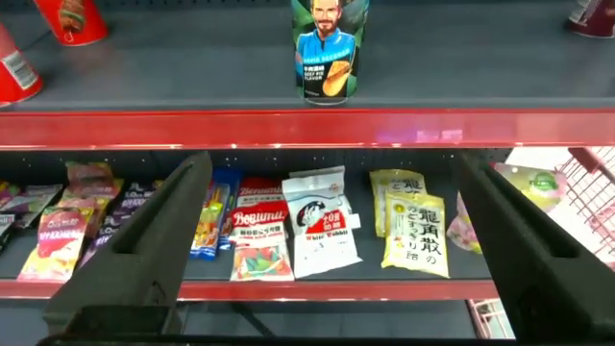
(1) Locate a dark can and estimate the distance from the camera (metres).
Solution: (330, 48), 0.276 m
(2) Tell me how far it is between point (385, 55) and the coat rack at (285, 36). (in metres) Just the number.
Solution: Not in the image.
(3) Distance from camera: which is greater, point (312, 33) or point (142, 142)?
Solution: point (142, 142)
(4) Distance of point (226, 95) from the lens, in metres? Just the number.
Solution: 0.336
